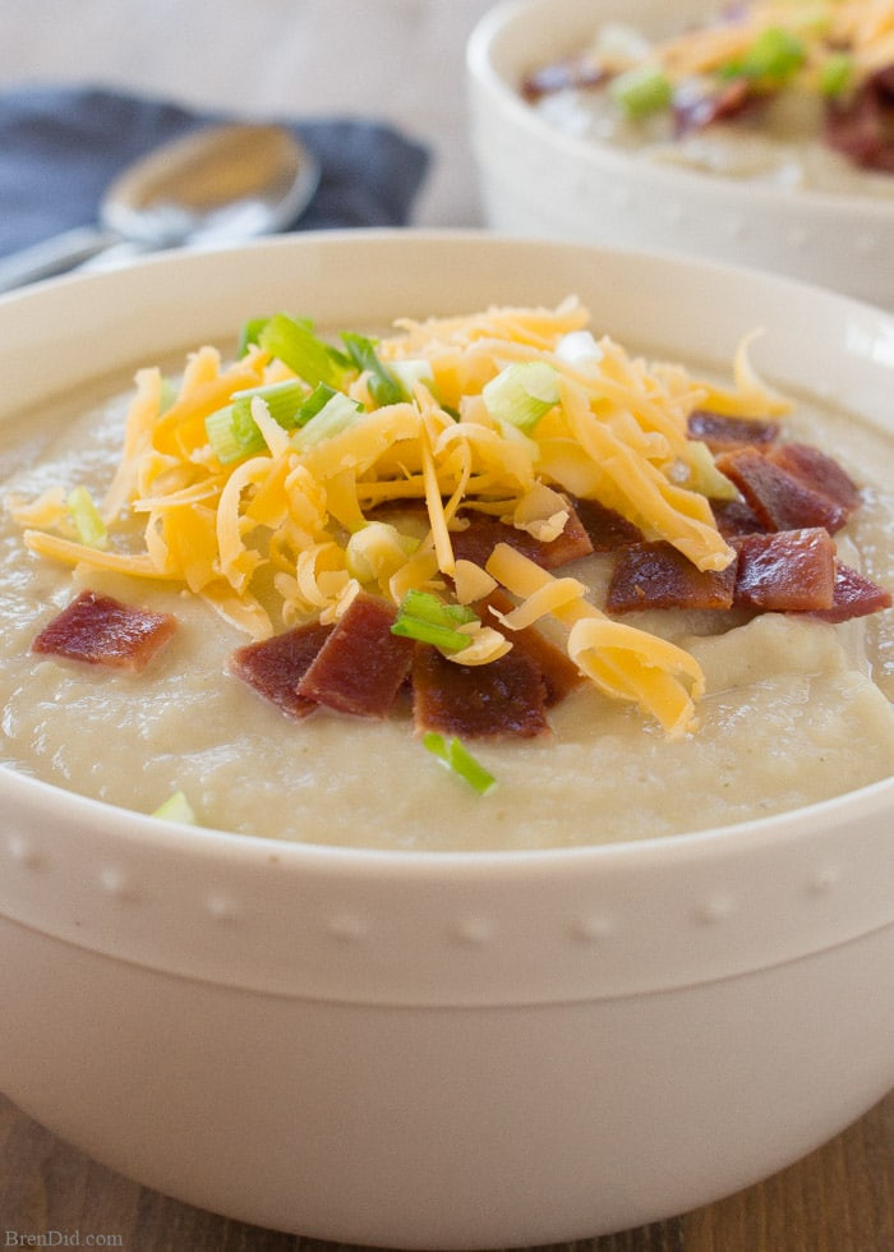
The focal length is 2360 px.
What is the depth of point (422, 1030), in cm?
27.2
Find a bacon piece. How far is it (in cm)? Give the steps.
Location: (105, 633)
Opposite edges: (40, 633), (171, 634)
Apparent size = sqrt((171 - 40)^2 + (634 - 633)^2) = 131 px
Real size ≈ 1.8 cm
Distance from the camera = focal length * real size / apparent size = 2360 * 1.8 / 131 = 32.4 cm
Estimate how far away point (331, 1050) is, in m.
0.274
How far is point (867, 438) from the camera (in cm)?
40.2
